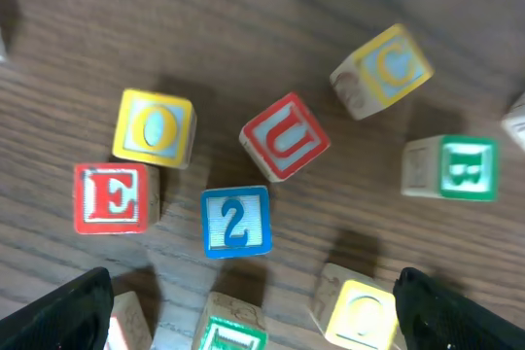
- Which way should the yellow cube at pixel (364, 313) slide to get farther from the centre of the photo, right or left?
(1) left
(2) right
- (2) right
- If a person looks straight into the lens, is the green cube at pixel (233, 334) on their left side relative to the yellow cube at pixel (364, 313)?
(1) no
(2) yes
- (1) no
